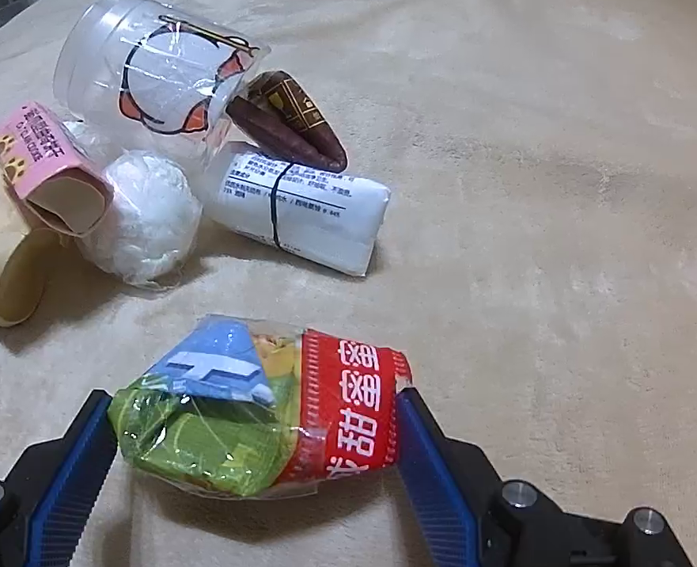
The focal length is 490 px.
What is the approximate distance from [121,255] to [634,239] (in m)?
0.22

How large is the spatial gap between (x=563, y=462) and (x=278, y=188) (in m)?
0.13

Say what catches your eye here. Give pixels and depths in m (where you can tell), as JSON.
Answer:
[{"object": "brown foil packet", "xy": [296, 121], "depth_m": 0.187}, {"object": "white banded pack", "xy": [296, 211], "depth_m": 0.173}, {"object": "cream plush bedspread", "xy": [532, 86], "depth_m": 0.285}, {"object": "clear plastic tub", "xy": [153, 78]}]

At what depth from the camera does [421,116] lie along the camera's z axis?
25.8 centimetres

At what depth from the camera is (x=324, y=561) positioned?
116mm

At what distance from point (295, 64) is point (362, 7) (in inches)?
5.13

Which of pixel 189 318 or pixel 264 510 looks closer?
pixel 264 510

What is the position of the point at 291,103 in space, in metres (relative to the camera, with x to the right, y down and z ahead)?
(-0.021, -0.072, 0.186)

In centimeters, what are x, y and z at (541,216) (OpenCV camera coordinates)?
(8.8, -2.9, 20.5)

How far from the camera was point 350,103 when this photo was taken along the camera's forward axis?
0.879 ft

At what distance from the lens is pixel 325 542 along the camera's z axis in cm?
11.9

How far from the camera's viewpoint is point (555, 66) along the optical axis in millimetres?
310

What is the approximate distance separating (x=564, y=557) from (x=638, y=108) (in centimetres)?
31.4

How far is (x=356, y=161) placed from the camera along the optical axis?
235 mm

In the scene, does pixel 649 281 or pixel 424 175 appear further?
pixel 424 175

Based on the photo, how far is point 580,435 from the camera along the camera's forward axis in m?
0.14

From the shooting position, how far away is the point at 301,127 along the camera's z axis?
188 millimetres

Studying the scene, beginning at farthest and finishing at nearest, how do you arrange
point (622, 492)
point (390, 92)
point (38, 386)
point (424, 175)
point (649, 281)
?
point (390, 92), point (424, 175), point (649, 281), point (38, 386), point (622, 492)
